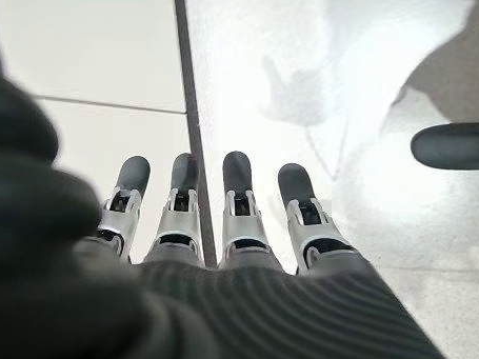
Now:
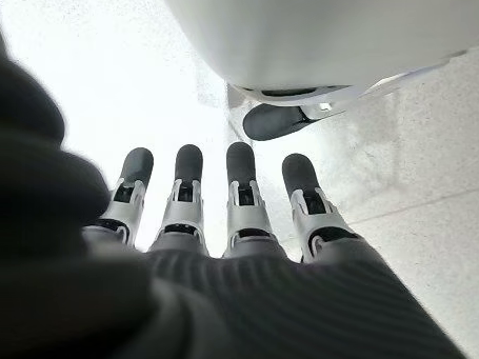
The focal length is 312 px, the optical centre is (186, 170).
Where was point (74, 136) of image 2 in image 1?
[243, 72]
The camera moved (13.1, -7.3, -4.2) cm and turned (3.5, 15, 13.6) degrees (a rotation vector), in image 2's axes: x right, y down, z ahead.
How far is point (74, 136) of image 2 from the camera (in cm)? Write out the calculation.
Match in image 1: (243, 72)
Lens distortion: small
Without the rotation = (243, 72) rotated by (-3.5, -15, -13.6) degrees = (139, 92)
Disparity in x = 139 - 74 = 65 px
Pixels from centre = 139 - 186 = -47 px
Depth = (focal length · move right - pixels from centre · move ahead) / disparity = (312 · 13.1 - (-47) · (-4.2)) / 65 = (4087.2 - 197.4) / 65 = 3889.8 / 65 = 59.8 cm
